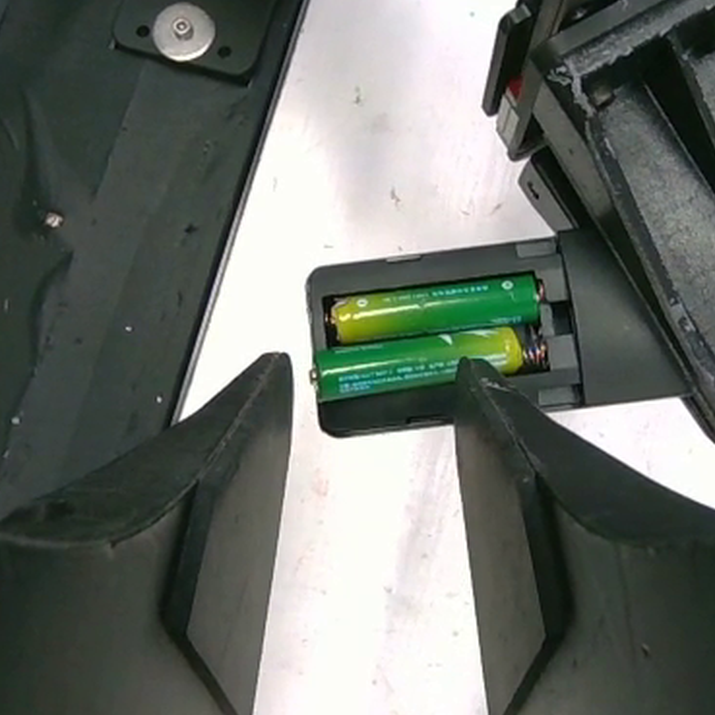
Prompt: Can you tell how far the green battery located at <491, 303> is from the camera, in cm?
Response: ~16.0 cm

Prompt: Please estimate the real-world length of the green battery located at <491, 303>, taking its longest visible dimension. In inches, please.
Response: ~1.8 in

